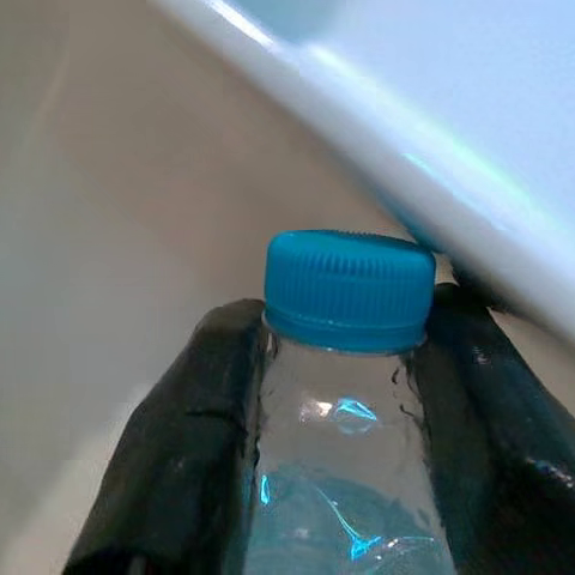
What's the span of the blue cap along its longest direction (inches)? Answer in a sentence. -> Based on the photo, the length of the blue cap is estimated at 1.1 inches.
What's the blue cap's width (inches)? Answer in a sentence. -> In reality, the blue cap is 0.8 inches wide.
